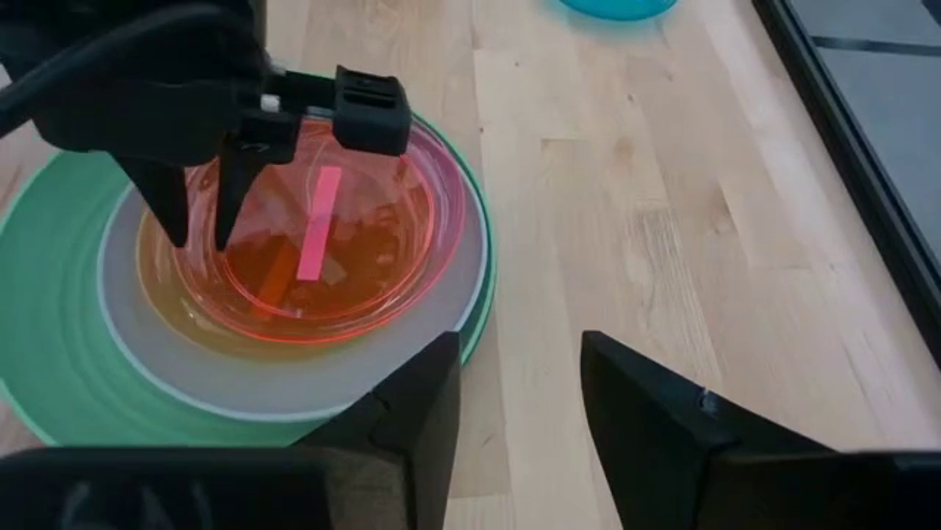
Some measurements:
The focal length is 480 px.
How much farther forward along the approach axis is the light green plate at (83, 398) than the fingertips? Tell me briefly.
Approximately 9.2 centimetres.
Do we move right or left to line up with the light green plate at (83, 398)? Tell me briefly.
I'm going with left.
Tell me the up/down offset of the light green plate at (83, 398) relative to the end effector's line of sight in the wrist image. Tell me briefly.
Estimate: 8.2 centimetres down.
